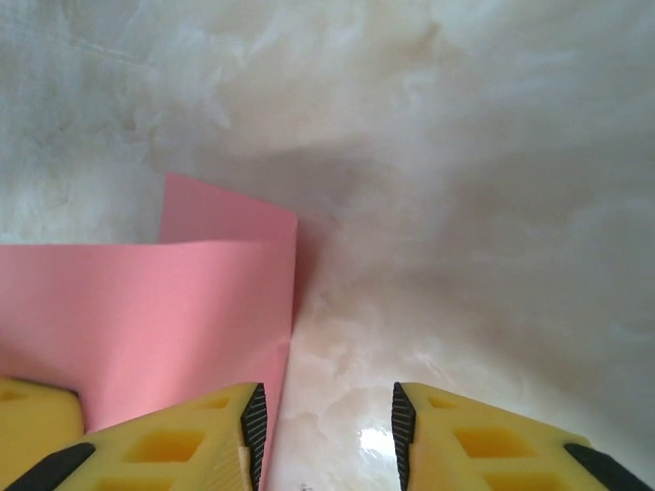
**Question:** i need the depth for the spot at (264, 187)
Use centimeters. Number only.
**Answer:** 15.0

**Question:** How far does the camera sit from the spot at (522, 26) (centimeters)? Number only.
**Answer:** 9.8

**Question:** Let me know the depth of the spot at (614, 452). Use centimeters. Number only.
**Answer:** 9.2

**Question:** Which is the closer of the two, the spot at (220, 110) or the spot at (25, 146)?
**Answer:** spot at (220, 110)

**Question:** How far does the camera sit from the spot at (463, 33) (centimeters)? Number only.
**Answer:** 10.6

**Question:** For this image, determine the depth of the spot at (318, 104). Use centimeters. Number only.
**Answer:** 13.4

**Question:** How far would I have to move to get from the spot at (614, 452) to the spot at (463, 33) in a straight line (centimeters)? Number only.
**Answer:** 10.9

